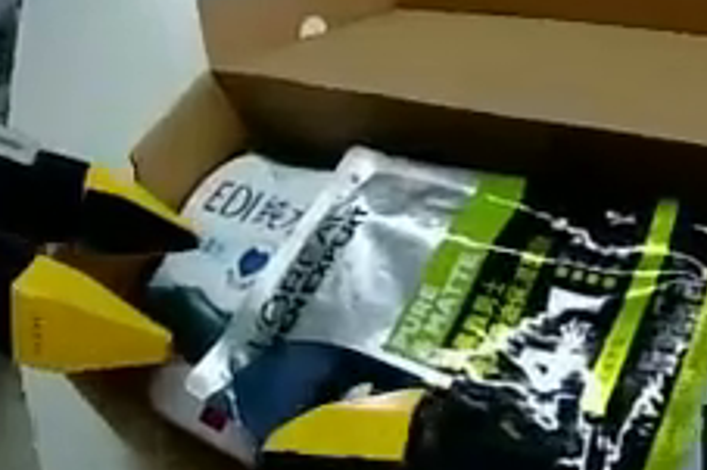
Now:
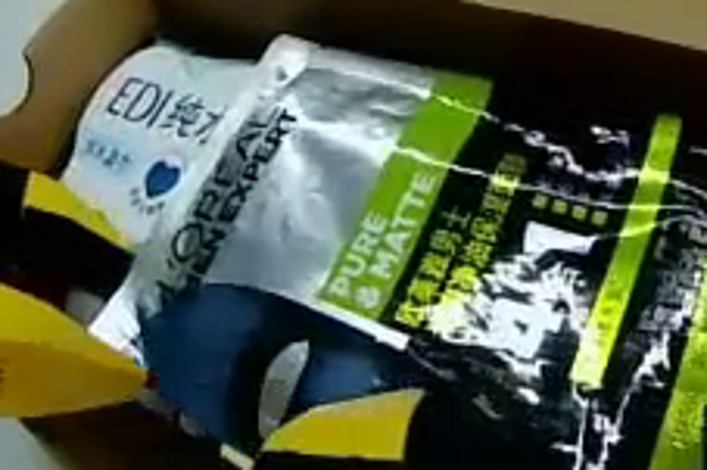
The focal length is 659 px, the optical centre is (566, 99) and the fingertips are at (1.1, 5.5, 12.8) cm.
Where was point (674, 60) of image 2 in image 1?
[672, 153]
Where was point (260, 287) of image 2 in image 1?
[334, 343]
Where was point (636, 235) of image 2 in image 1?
[639, 295]
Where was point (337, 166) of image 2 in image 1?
[400, 249]
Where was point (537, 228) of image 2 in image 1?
[558, 293]
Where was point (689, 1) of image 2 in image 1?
[690, 104]
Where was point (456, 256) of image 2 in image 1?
[493, 316]
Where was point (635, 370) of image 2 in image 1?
[634, 401]
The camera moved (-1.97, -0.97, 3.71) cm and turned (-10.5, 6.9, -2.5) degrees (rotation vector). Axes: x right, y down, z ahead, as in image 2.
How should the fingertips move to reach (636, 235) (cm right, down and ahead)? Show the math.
Same point in image 1: (639, 295)
Lens distortion: small
Without the rotation = (639, 295) rotated by (10.5, -6.9, 2.5) degrees = (552, 169)
Disparity in x = 552 - 636 = -84 px
Pixels from centre = 552 - 566 = -14 px
Depth = (focal length × move right - pixels from centre × move ahead) / disparity = (659 × (-1.97) - (-14) × 3.71) / (-84) = (-1298.23 - (-51.94)) / (-84) = -1246.29 / (-84) = 14.8 cm
Right of the camera = (x - centre x) × depth / focal length = (636 - 566) × 14.8 / 659 = 1.6 cm
Down from the camera = (y - centre y) × depth / focal length = (235 - 99) × 14.8 / 659 = 3.1 cm
From the fingertips = (right, down, depth) - fingertips = (1.6, 3.1, 14.8) - (1.1, 5.5, 12.8) = (0.5, -2.4, 2.0) cm
Would closing now pinch that exact spot? no
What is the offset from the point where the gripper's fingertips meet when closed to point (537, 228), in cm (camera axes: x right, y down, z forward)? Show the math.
Same point in image 1: (558, 293)
Lens distortion: small
Without the rotation = (558, 293) rotated by (10.5, -6.9, 2.5) degrees = (474, 166)
Disparity in x = 474 - 537 = -63 px
Pixels from centre = 474 - 566 = -92 px
Depth = (focal length × move right - pixels from centre × move ahead) / disparity = (659 × (-1.97) - (-92) × 3.71) / (-63) = (-1298.23 - (-341.32)) / (-63) = -956.91 / (-63) = 15.2 cm
Right of the camera = (x - centre x) × depth / focal length = (537 - 566) × 15.2 / 659 = -0.7 cm
Down from the camera = (y - centre y) × depth / focal length = (228 - 99) × 15.2 / 659 = 3.0 cm
From the fingertips = (right, down, depth) - fingertips = (-0.7, 3.0, 15.2) - (1.1, 5.5, 12.8) = (-1.8, -2.5, 2.4) cm
Would closing now pinch that exact spot? no
